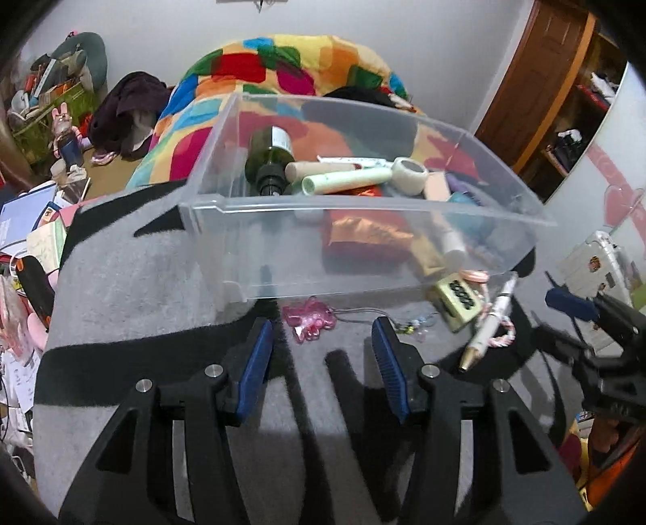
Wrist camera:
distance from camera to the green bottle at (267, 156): 16.9 cm
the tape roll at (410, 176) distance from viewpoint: 21.8 cm
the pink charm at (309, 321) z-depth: 13.3 cm
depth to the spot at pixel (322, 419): 10.2 cm
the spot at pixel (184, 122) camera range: 41.9 cm
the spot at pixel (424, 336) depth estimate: 14.0 cm
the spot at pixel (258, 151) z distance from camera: 16.9 cm
